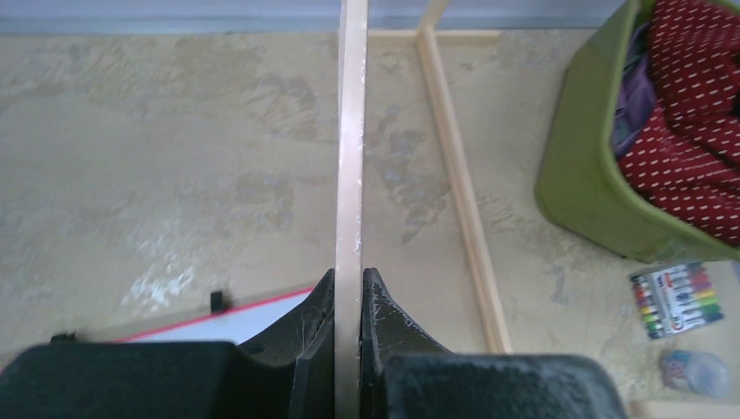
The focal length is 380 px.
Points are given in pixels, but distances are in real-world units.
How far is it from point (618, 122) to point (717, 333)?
42.5cm

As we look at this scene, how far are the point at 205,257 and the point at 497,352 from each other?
0.475 metres

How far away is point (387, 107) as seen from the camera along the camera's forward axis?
1.826 feet

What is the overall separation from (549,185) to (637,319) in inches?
10.03

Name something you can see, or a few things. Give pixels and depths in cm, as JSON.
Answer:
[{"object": "marker pack", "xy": [676, 299], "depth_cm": 57.7}]

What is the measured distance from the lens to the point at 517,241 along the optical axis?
1.815 ft

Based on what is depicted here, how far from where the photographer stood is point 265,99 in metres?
0.518

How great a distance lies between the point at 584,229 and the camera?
0.527 meters

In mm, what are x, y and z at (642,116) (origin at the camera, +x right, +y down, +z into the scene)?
(305, -110, 424)

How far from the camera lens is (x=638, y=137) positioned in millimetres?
402

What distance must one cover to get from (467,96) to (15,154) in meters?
0.600

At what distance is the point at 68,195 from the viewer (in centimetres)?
43.6

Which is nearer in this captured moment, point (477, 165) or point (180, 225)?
point (180, 225)

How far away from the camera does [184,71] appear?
50.2 centimetres

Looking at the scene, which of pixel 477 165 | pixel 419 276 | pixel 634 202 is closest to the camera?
pixel 634 202

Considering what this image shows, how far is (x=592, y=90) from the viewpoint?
493mm

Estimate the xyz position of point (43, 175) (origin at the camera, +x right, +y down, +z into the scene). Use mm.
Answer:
(-390, -44, 435)

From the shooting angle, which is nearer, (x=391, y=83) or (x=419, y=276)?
(x=419, y=276)
